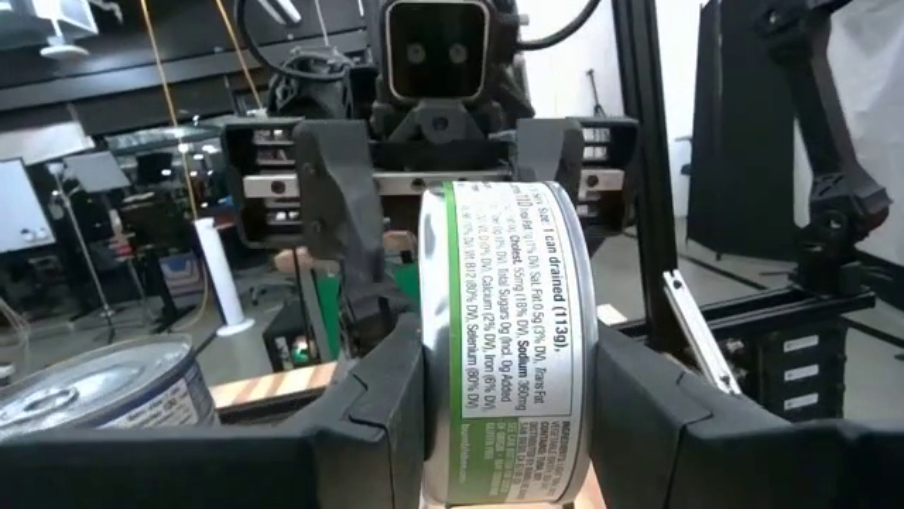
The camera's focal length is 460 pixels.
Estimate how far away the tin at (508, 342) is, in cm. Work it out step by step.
Physical span ~ 3.2 cm
Edges: (423, 344), (594, 342)
Span in the image = sqrt((594 - 423)**2 + (344 - 342)**2) = 171 px
Depth = focal length * physical span / span in the image = 460 * 3.2 / 171 = 8.6 cm
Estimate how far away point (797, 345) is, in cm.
57.9
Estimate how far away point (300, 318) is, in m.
2.157
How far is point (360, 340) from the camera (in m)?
0.539
